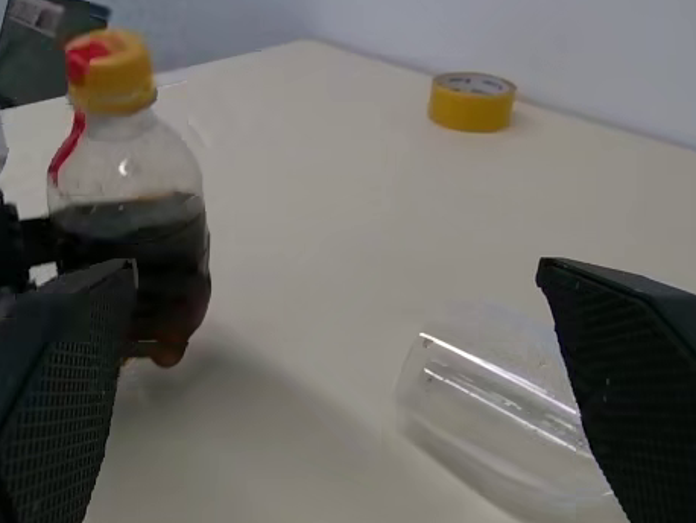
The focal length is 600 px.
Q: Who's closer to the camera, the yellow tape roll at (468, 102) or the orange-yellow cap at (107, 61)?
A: orange-yellow cap
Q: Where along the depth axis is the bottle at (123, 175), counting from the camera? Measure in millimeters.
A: 225
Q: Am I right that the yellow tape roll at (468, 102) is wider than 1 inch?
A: Yep
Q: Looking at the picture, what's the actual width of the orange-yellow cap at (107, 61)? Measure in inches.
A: 1.1
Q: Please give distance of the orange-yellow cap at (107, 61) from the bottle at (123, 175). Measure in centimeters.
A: 4.2
